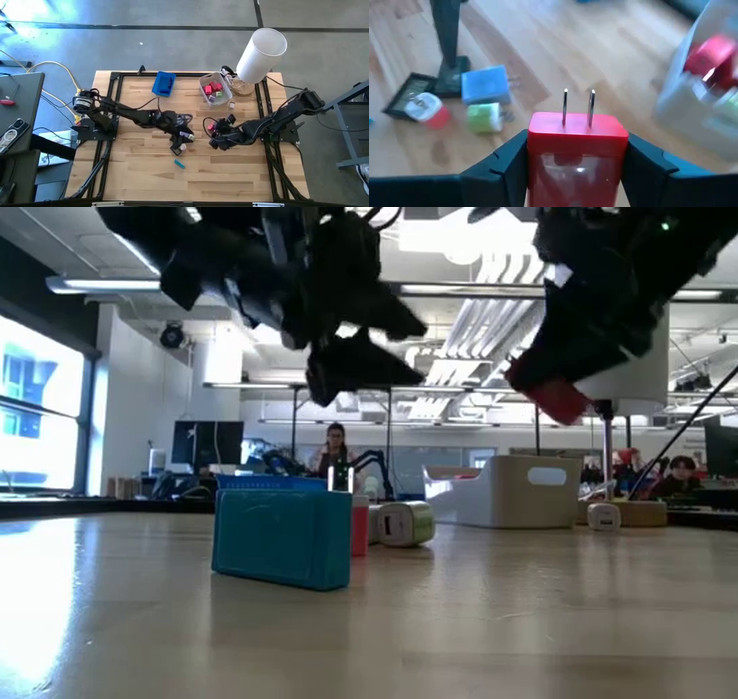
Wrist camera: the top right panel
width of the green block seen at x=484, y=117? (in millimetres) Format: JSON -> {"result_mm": 37}
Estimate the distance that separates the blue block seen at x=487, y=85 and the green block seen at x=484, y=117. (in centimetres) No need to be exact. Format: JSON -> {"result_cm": 5}
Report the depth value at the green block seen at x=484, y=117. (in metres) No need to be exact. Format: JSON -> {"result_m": 0.21}
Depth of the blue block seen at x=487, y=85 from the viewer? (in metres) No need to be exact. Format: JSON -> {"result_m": 0.23}
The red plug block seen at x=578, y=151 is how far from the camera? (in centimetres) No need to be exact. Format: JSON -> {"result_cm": 8}
